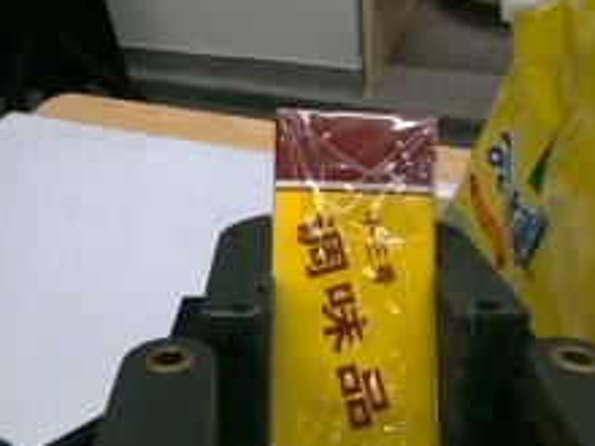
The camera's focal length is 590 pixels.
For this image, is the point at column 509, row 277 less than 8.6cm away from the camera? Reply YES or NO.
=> NO
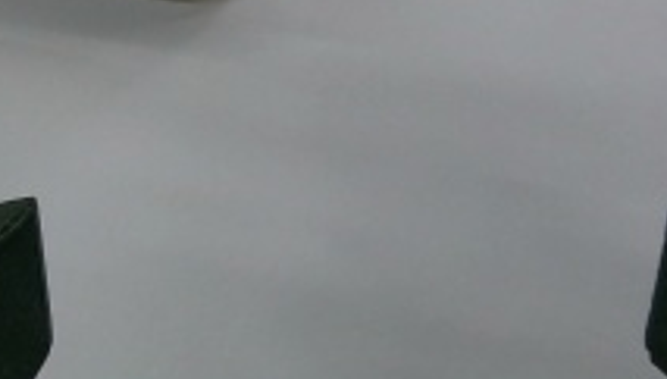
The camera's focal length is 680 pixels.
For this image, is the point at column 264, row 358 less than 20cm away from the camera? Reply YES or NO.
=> YES
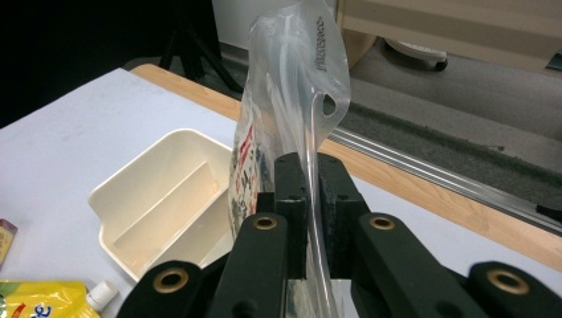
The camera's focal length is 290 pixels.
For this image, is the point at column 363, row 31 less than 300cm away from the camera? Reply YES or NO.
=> YES
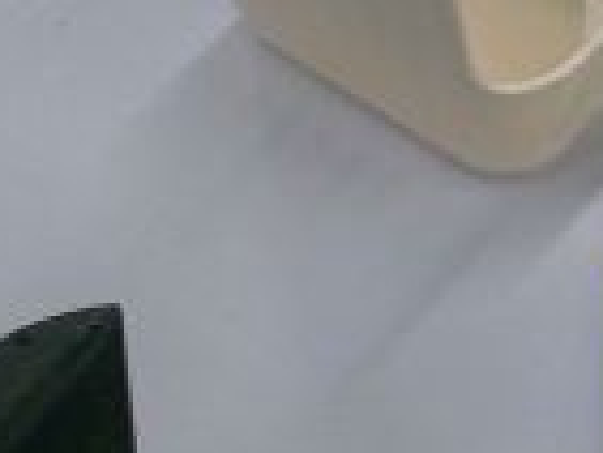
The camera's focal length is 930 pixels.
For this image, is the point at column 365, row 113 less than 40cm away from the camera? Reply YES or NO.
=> YES
